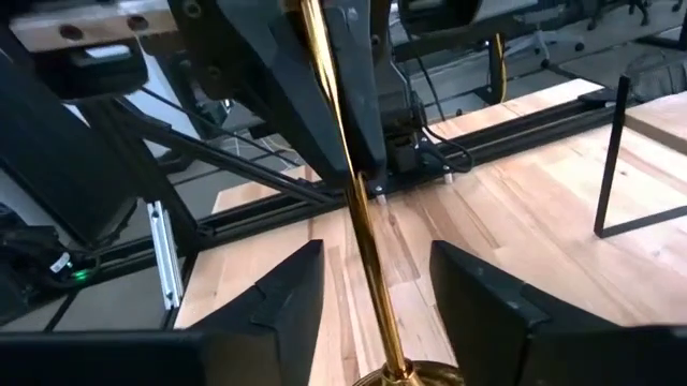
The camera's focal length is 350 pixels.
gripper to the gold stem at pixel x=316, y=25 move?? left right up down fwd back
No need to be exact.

2 centimetres left / 7 centimetres up / 1 centimetre forward

